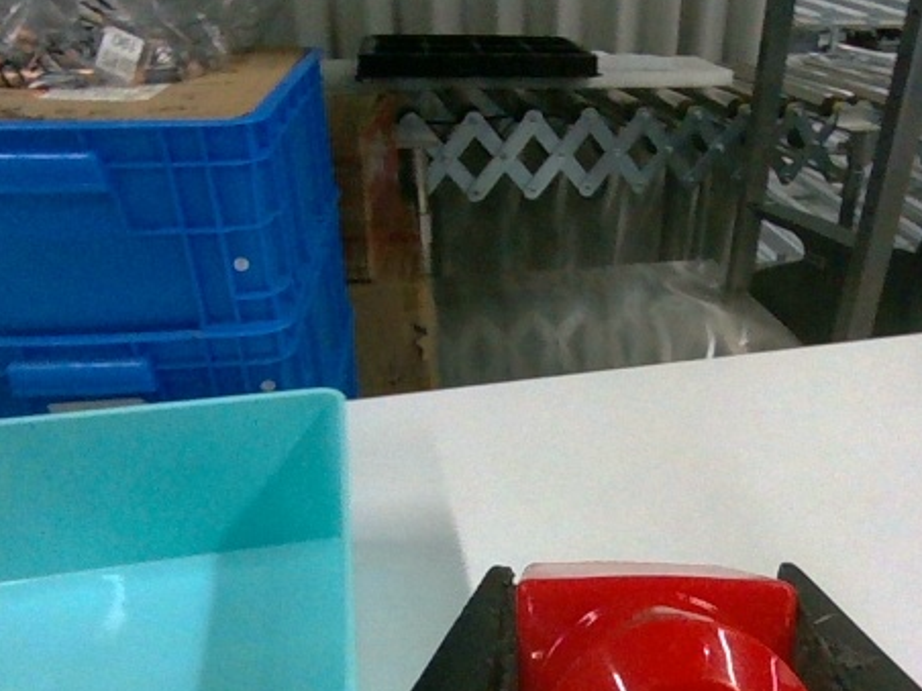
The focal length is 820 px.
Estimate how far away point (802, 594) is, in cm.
9.0
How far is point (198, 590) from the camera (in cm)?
45.8
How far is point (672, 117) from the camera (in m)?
1.61
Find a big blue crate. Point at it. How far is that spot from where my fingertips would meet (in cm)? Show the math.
Where the fingertips would meet: at (635, 615), depth ≈ 10.1 cm
Big blue crate: at (41, 227), depth ≈ 59.1 cm
Forward = object depth − fingertip depth = 59.1 − 10.1 = 49.0 cm
Right of the fingertips ≈ -38.5 cm
Down from the fingertips ≈ -17.0 cm
Straight-line distance = √(forward² + right² + down²) = √(49.0² + (-38.5)² + (-17.0)²) = 64.6 cm
